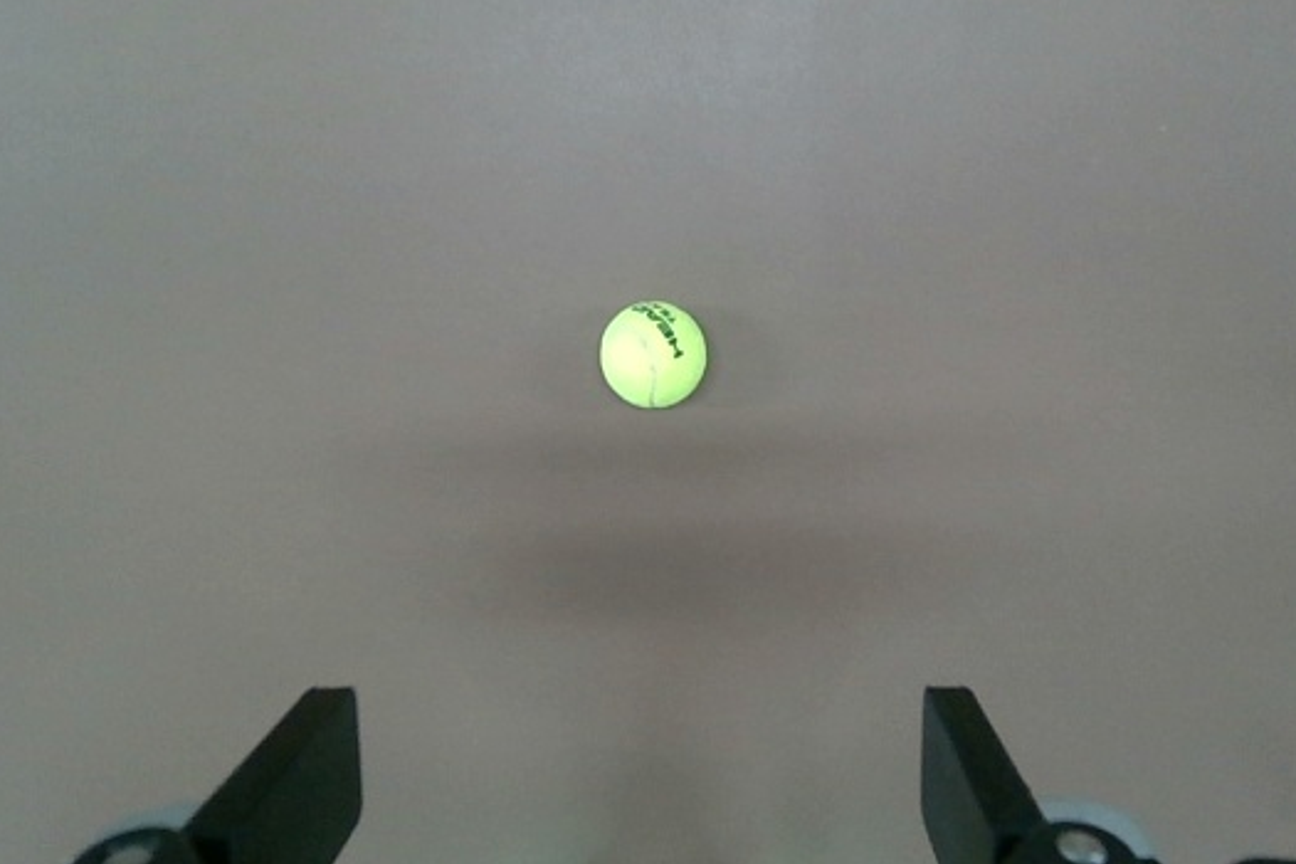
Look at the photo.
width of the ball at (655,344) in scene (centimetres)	6
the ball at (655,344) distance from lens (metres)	0.58
